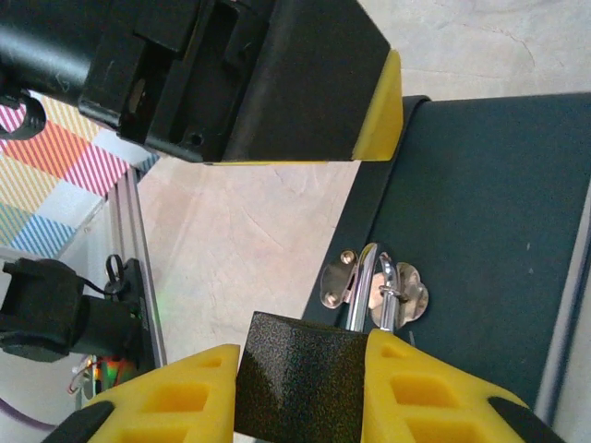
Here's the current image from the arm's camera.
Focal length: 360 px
**Tell me if the point at column 531, row 60 is nearer to the camera than 400 millimeters. Return a boolean.**
true

**Tell me if the point at column 154, row 206 is nearer to the camera than 350 millimeters. Return a boolean.**
false

**Tell me if the point at column 63, row 143 is nearer to the camera than 1000 millimeters. Return a boolean.**
true

**Tell me if the point at column 356, row 90 is nearer to the camera than 60 millimeters. Return a boolean.**
false

**Tell me if the point at column 181, row 14 is nearer to the camera than 61 millimeters. Return a boolean.**
false

**Tell me if the point at column 199, row 31 is nearer to the camera than 40 millimeters. Return a boolean.**
false

**Please report the distance between the lens and the point at column 498, row 116. In millimetres, please. Tell me briefly.**
126 millimeters, roughly.

